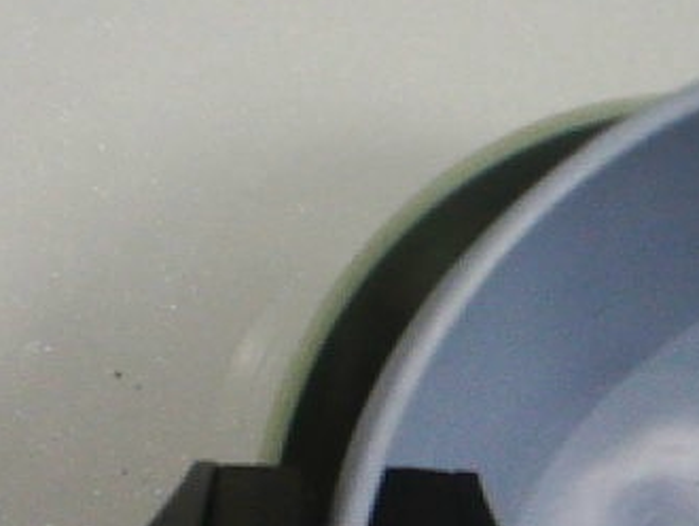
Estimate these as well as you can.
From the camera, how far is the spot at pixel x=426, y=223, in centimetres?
19.4 cm
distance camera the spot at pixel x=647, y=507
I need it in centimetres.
16.5 cm
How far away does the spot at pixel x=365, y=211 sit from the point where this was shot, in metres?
0.205 m
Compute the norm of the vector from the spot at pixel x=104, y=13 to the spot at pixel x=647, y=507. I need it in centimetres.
13.3 cm
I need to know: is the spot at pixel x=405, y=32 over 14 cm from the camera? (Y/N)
Y
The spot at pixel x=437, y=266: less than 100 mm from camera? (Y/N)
N
